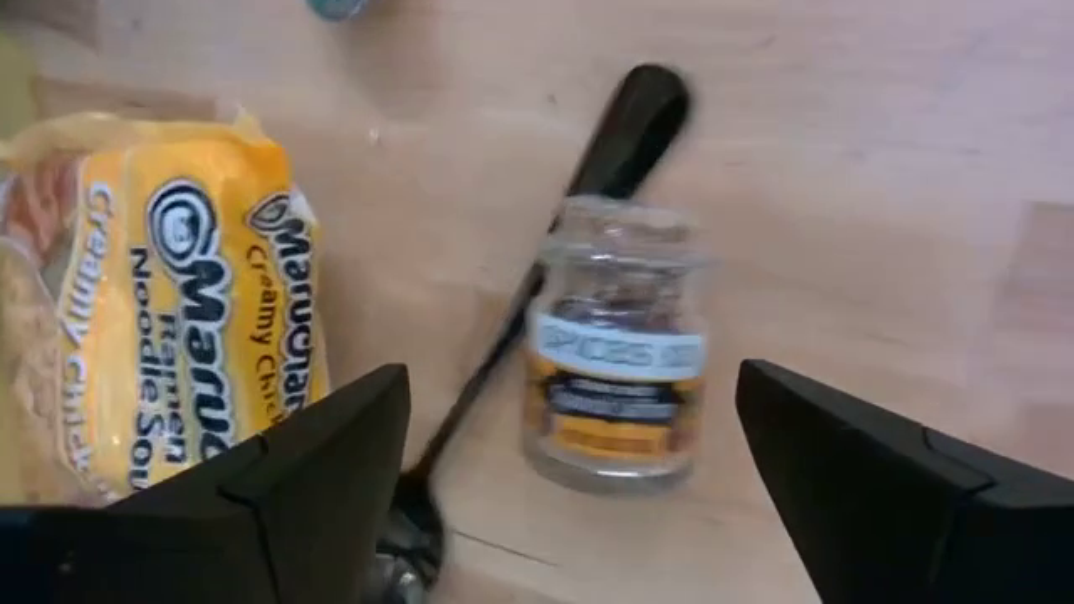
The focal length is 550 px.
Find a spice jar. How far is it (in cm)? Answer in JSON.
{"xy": [616, 321], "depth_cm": 10.6}
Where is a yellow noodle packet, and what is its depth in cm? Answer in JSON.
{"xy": [161, 343], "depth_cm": 13.1}
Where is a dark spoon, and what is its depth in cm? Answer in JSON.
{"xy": [646, 111], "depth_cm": 13.1}
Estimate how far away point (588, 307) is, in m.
0.109
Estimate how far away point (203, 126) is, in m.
0.121
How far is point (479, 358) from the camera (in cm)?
15.7
